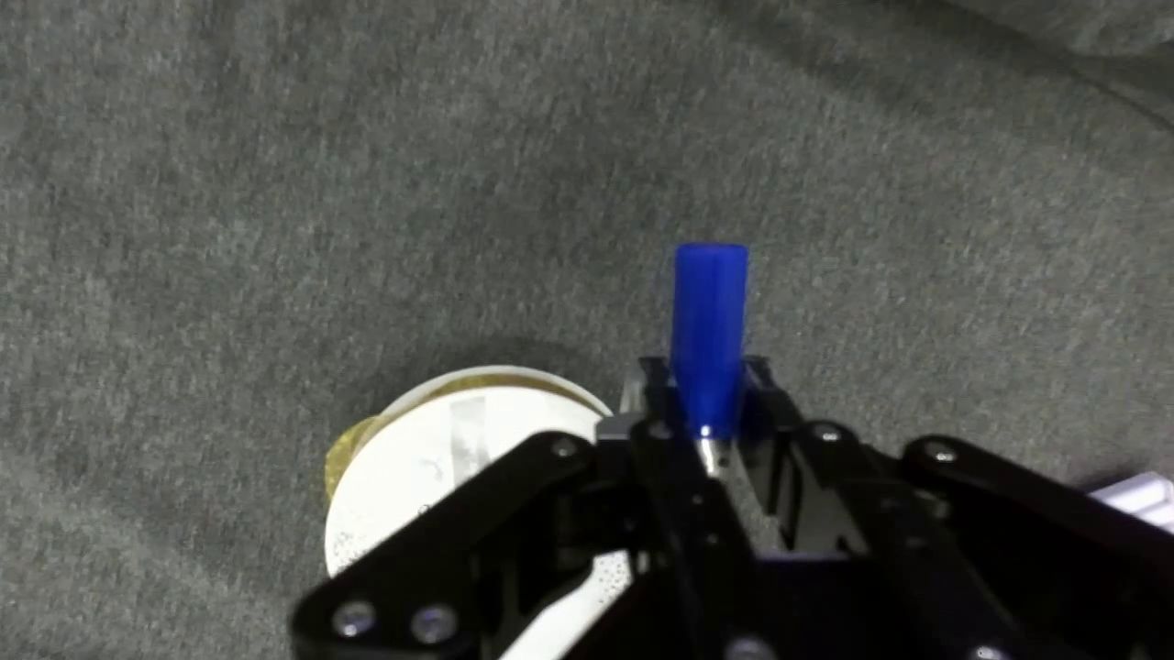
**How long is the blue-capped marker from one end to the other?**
4.5 centimeters

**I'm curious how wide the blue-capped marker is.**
1.6 centimeters

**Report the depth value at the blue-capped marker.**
15.3 centimeters

